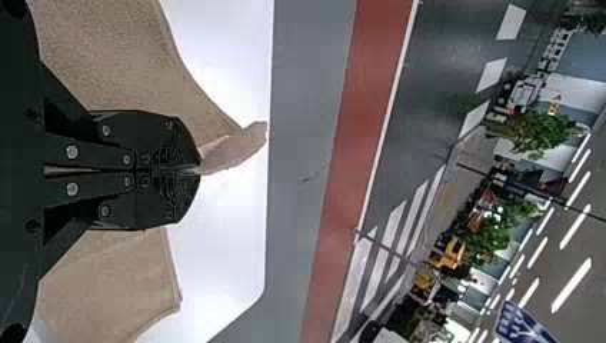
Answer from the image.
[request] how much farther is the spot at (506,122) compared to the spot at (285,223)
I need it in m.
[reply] 5.18 m
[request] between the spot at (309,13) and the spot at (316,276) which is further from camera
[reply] The spot at (316,276)
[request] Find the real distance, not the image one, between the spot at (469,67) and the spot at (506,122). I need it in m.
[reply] 3.88 m
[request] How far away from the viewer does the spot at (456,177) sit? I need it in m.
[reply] 7.29 m
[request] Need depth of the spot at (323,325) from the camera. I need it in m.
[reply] 4.10 m
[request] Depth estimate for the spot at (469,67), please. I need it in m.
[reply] 4.63 m
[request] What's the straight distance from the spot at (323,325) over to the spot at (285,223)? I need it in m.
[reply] 2.42 m
